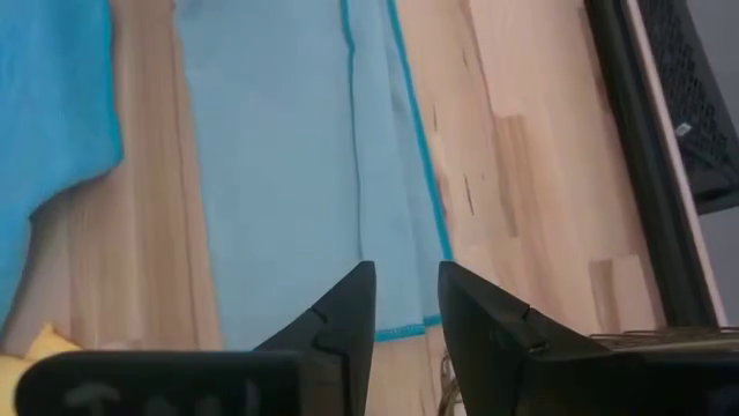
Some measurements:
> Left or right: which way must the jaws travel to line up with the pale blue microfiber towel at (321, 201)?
Left.
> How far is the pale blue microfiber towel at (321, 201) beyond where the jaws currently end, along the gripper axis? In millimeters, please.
152 mm.
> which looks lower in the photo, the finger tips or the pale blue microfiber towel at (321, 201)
The finger tips.
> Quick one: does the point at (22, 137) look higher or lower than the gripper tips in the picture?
Higher.
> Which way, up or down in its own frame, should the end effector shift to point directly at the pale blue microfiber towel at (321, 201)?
Down.
